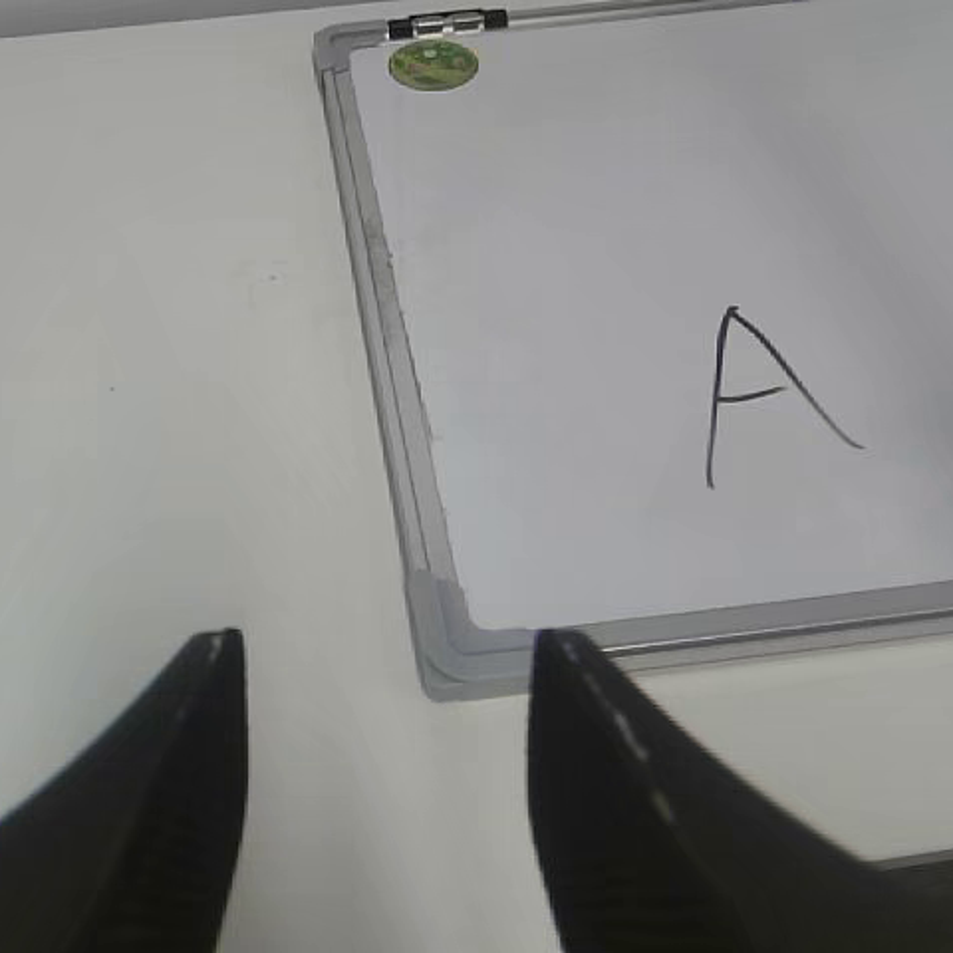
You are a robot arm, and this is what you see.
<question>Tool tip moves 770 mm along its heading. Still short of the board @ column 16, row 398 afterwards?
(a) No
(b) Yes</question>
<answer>a</answer>
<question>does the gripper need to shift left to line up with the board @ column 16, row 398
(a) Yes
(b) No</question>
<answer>a</answer>
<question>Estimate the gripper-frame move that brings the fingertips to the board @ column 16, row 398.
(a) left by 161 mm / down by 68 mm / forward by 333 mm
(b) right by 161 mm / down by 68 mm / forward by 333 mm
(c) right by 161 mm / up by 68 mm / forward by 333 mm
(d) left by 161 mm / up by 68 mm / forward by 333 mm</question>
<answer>a</answer>
